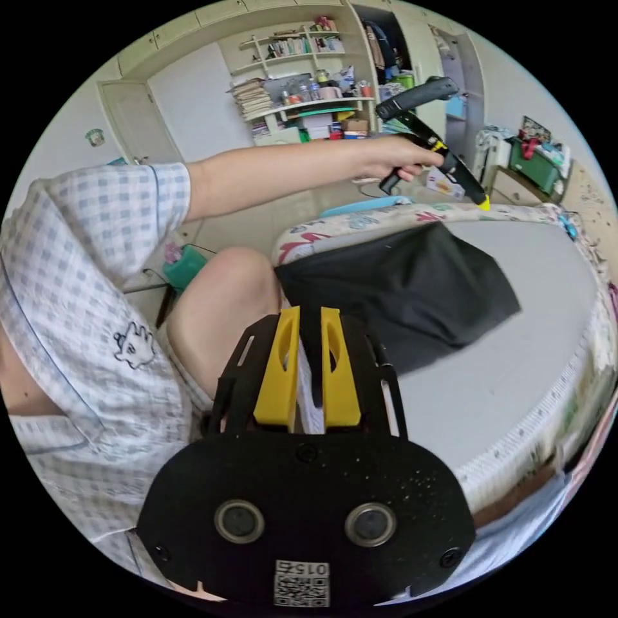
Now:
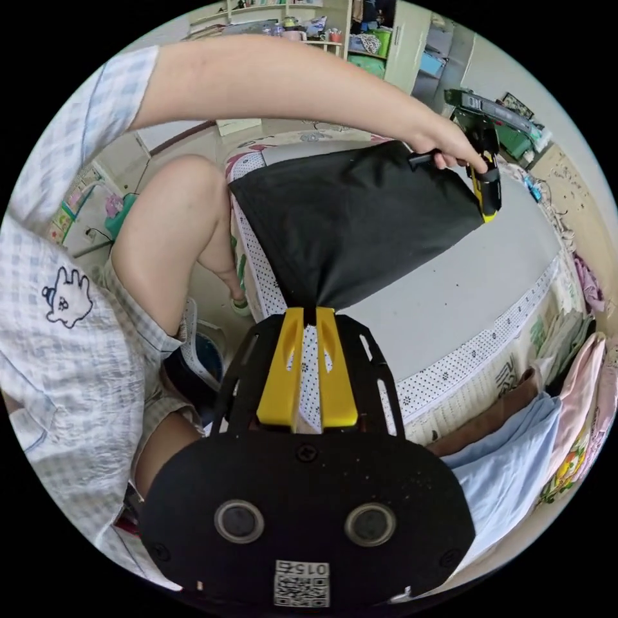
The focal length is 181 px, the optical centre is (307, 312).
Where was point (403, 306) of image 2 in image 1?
[428, 420]
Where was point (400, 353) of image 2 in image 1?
hidden
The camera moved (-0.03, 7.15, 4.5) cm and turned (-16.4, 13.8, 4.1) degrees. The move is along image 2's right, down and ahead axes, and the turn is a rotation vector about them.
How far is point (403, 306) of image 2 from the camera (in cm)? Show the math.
Same point in image 1: (428, 420)
Lens distortion: too large to triangulate
Depth by eye ≈ 18.6 cm
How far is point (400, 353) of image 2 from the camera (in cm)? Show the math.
Same point in image 1: hidden, so can't triangulate
Depth by eye ≈ 17.5 cm
